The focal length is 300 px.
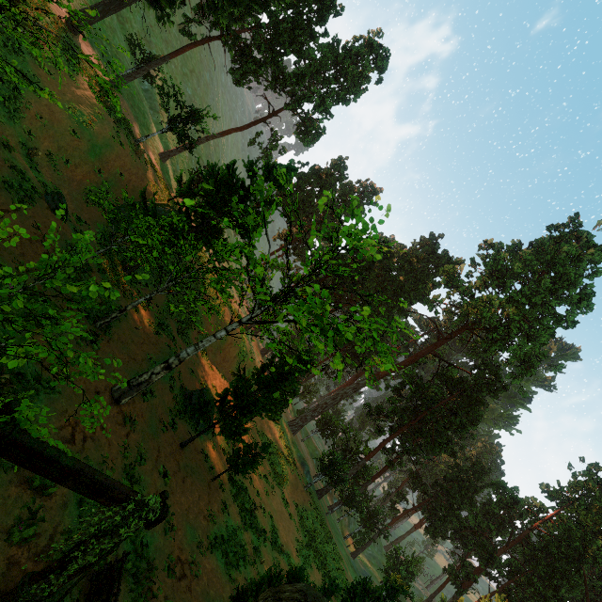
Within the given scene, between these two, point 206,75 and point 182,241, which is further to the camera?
point 206,75

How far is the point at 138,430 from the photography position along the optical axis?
13.1 meters

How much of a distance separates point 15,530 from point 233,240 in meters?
67.6

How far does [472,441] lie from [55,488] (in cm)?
7743

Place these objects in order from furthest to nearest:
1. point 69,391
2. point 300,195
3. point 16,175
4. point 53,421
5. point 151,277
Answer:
point 300,195 → point 151,277 → point 16,175 → point 69,391 → point 53,421

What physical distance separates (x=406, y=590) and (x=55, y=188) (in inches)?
1265

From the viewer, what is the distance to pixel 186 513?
1343 centimetres

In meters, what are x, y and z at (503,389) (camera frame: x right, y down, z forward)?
(28.09, 12.32, 41.72)

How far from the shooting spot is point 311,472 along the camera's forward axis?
4428cm

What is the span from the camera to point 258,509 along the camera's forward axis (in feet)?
64.8

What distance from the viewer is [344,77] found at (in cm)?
3494

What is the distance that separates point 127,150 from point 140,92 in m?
19.9

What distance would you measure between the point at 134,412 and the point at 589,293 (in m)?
52.9

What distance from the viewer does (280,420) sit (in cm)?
3822

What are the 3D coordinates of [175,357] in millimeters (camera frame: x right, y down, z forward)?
(-5384, 2440, 12906)

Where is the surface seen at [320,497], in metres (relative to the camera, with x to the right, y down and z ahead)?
(2.37, 24.07, 36.94)

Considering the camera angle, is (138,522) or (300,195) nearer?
(138,522)

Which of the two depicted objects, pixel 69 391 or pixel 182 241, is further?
pixel 182 241

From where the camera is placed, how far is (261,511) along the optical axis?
19625 mm

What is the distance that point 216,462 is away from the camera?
1884cm

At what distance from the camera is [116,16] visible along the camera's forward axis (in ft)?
123

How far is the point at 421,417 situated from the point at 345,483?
15.2m

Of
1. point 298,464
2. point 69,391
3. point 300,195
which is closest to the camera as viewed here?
point 69,391
